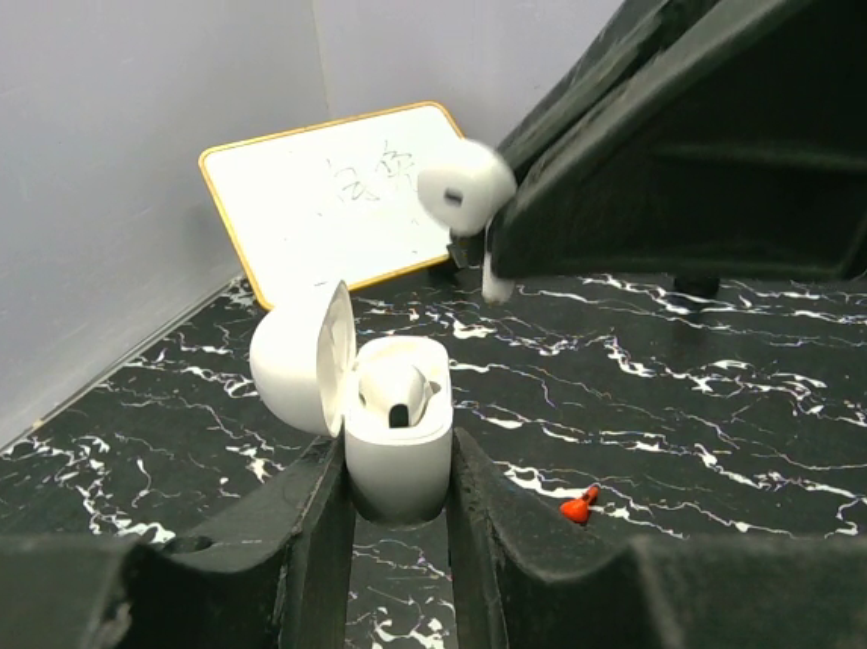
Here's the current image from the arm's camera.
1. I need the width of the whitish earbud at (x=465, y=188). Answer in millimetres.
15 mm
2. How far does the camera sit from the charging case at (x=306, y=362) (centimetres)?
10.3 cm
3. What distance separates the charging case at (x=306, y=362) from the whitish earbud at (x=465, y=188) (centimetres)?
4.0 cm
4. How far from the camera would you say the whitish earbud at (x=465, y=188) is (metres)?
0.101 m
